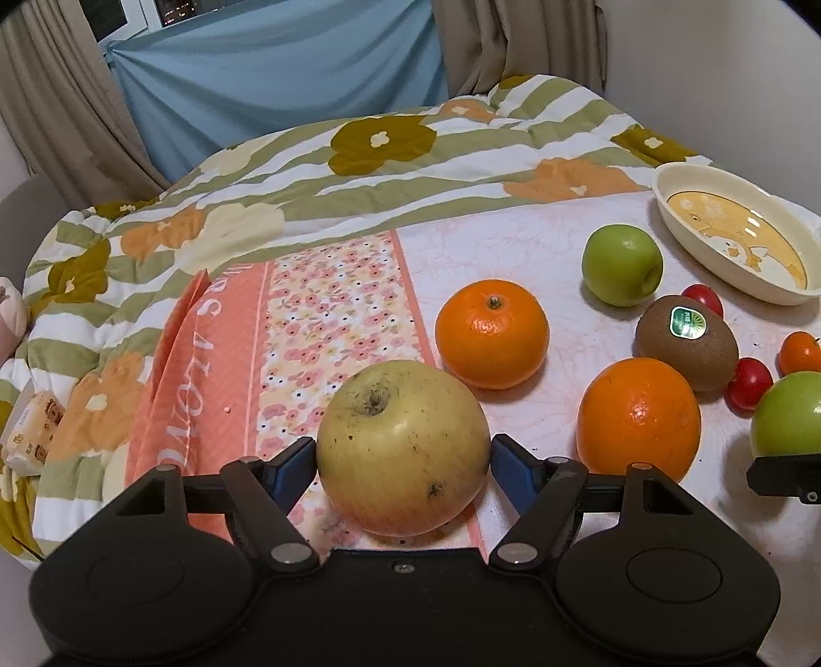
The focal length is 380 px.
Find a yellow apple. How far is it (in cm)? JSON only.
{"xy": [403, 446], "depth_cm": 12.2}
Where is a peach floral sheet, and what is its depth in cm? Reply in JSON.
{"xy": [318, 303], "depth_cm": 26.9}
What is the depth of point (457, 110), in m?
0.940
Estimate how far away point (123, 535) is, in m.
0.054
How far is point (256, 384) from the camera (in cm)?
23.1
